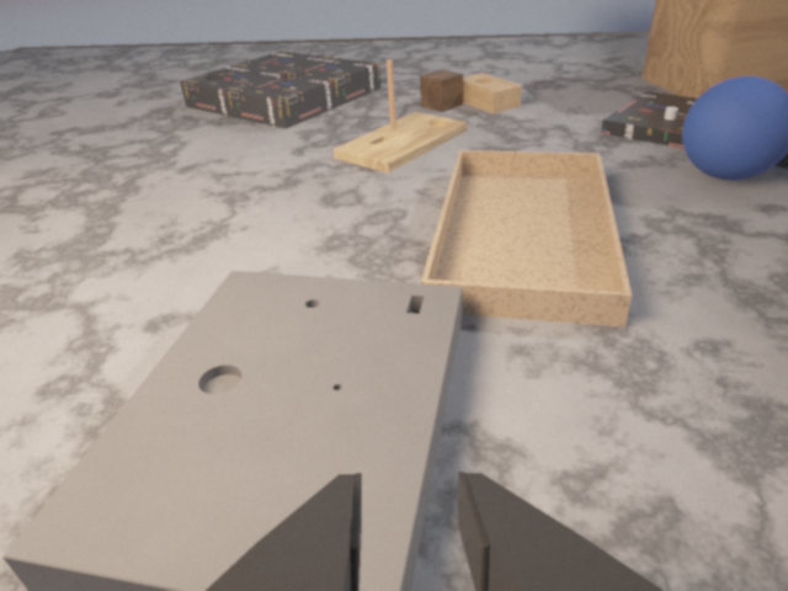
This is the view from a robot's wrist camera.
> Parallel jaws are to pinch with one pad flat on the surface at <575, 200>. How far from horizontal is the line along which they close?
90 degrees
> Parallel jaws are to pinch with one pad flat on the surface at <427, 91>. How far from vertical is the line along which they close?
90 degrees
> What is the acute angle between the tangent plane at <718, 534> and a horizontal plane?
0 degrees
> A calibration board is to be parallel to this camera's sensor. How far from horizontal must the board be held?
55 degrees
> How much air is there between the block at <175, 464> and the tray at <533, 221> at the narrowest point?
4 millimetres
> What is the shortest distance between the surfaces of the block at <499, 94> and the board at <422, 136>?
57 millimetres
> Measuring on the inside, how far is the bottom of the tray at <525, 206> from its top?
17 millimetres
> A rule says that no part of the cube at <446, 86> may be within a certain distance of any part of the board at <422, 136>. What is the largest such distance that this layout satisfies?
34 millimetres
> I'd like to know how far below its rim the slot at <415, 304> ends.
10 millimetres
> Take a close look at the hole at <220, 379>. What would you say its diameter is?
19 millimetres
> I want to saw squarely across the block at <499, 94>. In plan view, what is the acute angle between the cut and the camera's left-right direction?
29 degrees
